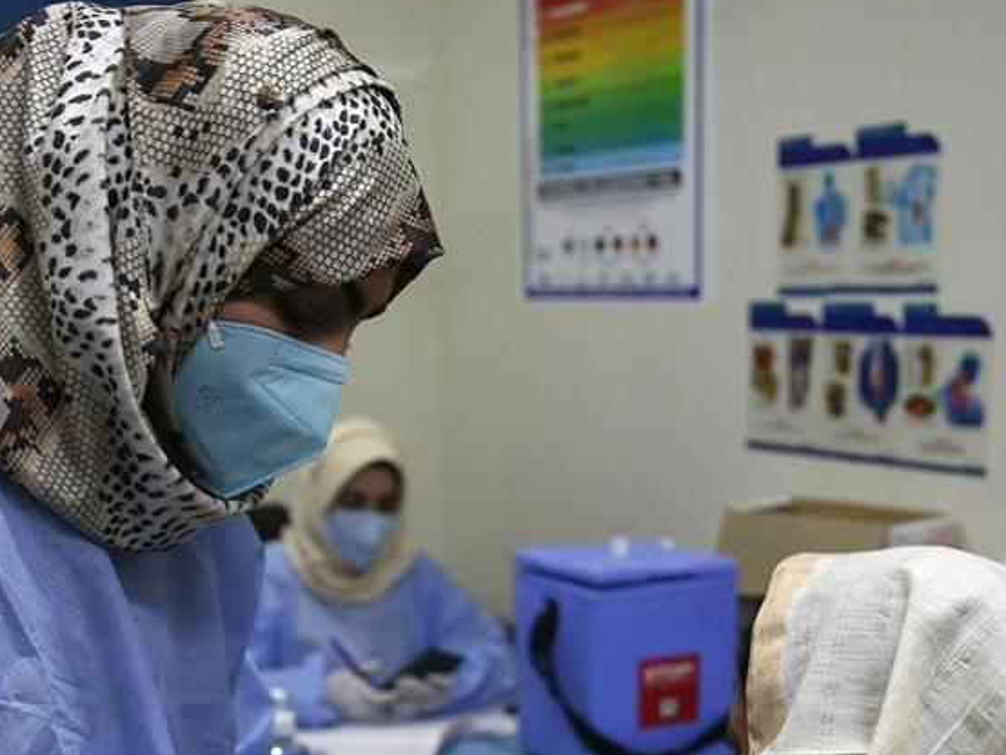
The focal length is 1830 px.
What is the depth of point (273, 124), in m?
1.088
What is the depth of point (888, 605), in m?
1.086
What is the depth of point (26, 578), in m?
1.098
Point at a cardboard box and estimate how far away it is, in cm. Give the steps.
Location: (819, 532)
Edge pixels: (719, 541), (959, 523)
Apparent size = sqrt((959 - 719)**2 + (541 - 523)**2) = 241 px
True size ~ 30.1 cm
Depth = focal length * true size / apparent size = 1830 * 30.1 / 241 = 228.6 cm
